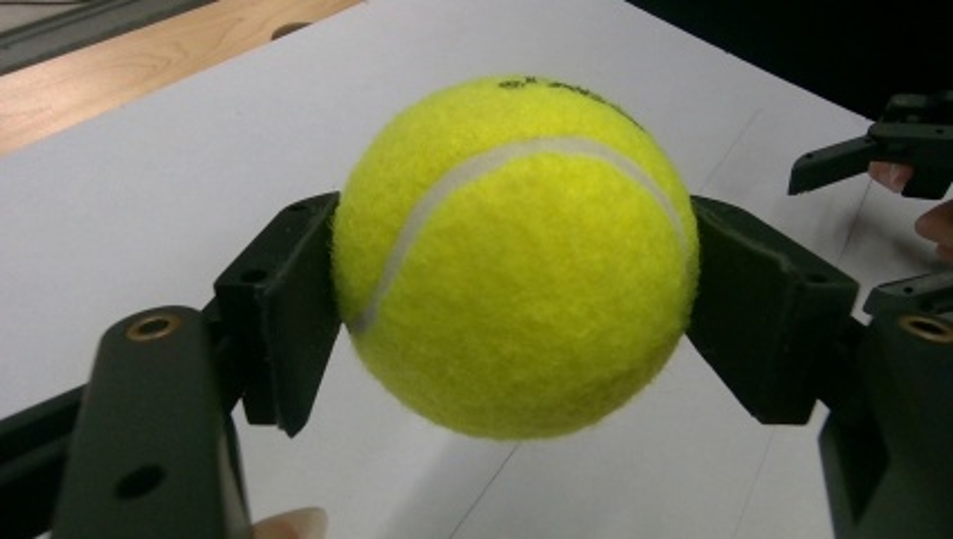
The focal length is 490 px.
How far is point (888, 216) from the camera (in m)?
0.34
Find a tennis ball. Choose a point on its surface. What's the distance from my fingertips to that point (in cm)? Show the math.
Where the fingertips would meet: pixel (498, 248), depth ≈ 10.8 cm
Tennis ball: pixel (518, 239), depth ≈ 5.9 cm
Forward = object depth − fingertip depth = 5.9 − 10.8 = -4.9 cm
Right of the fingertips ≈ 0.0 cm
Down from the fingertips ≈ 0.1 cm
Distance = √(forward² + right² + down²) = √((-4.9)² + 0.0² + 0.1²) = 4.9 cm
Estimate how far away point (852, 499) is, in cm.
6.5
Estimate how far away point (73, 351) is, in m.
0.21
